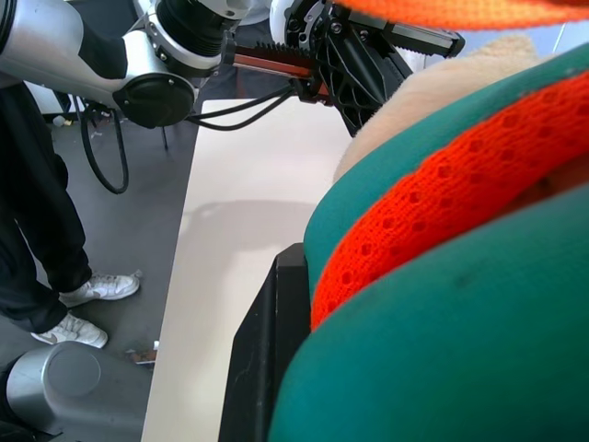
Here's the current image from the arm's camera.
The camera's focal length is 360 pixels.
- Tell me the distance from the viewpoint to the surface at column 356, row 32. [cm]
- 15.3 centimeters.
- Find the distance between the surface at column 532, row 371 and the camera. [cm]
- 4.6 centimeters.
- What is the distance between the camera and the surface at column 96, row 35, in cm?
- 27.1 centimeters.
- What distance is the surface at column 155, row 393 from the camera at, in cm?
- 27.2 centimeters.
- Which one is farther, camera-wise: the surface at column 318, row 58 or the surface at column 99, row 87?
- The surface at column 99, row 87.
